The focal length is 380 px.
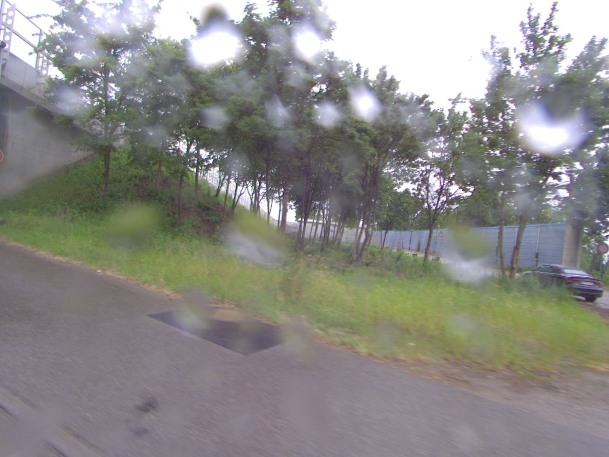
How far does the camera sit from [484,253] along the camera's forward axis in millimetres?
44849

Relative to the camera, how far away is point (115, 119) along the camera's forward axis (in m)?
17.1

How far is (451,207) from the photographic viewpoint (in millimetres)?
26257

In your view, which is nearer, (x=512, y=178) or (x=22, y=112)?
(x=512, y=178)

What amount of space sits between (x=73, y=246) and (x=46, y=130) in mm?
16098

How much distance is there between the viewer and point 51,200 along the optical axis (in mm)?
18561

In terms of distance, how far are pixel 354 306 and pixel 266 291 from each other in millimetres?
1888

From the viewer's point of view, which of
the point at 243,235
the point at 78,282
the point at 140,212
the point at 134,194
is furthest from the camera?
the point at 243,235

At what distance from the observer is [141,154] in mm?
18036

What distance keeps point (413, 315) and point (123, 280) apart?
5.62m

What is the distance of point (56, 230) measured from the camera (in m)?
12.9

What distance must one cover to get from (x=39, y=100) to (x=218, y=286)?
20.5 metres

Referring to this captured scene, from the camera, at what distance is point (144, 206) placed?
70.6 feet

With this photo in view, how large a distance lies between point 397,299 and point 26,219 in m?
14.4

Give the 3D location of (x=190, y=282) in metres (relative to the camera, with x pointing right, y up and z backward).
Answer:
(-2.23, -1.03, -7.38)

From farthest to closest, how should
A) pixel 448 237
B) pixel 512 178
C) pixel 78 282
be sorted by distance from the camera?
pixel 448 237, pixel 512 178, pixel 78 282

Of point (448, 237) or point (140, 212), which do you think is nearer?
point (140, 212)

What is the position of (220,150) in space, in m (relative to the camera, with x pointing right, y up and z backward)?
(-3.28, 2.95, -14.93)

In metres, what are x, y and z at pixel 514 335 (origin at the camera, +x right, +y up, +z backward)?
(3.57, -1.75, -6.23)

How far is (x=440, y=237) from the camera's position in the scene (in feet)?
203

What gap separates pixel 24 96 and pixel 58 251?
15193 millimetres

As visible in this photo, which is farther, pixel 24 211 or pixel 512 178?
pixel 24 211

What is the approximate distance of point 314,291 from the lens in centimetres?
700
